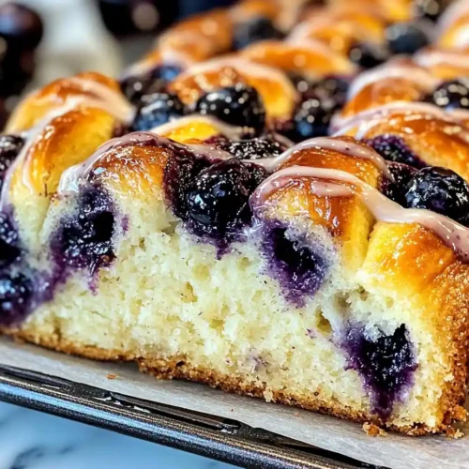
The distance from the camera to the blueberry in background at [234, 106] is 10 in.
